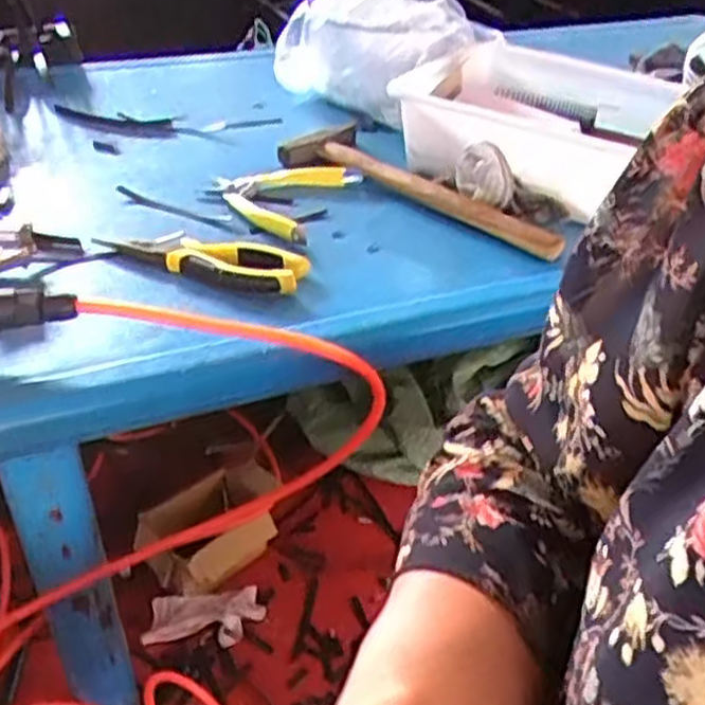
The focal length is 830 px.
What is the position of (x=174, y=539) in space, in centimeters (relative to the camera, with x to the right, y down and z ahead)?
(-15.8, 16.6, 73.4)

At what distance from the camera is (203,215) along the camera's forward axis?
0.705 metres

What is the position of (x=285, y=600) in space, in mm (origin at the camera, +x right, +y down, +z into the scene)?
(-82, 302, 1006)

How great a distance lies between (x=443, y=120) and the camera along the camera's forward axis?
79.0 centimetres

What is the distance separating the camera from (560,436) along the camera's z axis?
12.10 inches

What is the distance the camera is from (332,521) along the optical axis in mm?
1076

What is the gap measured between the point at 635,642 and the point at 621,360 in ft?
0.297

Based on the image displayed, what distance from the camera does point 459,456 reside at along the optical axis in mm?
351

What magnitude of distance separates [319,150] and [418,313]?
0.825ft

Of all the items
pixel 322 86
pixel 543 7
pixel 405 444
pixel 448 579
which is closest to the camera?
pixel 448 579

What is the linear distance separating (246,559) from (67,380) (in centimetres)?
55.3

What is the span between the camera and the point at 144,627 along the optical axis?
3.139 ft

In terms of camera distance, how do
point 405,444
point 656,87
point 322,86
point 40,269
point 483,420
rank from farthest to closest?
point 405,444, point 656,87, point 322,86, point 40,269, point 483,420

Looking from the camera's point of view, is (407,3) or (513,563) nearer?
(513,563)

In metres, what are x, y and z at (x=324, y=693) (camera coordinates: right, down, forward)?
(-0.032, 0.385, 0.931)

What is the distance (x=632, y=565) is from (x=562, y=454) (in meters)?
0.065

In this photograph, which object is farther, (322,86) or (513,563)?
(322,86)

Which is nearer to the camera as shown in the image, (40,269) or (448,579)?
(448,579)

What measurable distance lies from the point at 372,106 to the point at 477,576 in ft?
2.150

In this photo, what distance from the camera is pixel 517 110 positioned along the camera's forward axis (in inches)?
33.47

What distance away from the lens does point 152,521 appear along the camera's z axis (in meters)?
0.991

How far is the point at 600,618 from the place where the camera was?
0.821 ft

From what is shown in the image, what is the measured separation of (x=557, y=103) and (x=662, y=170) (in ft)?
2.201
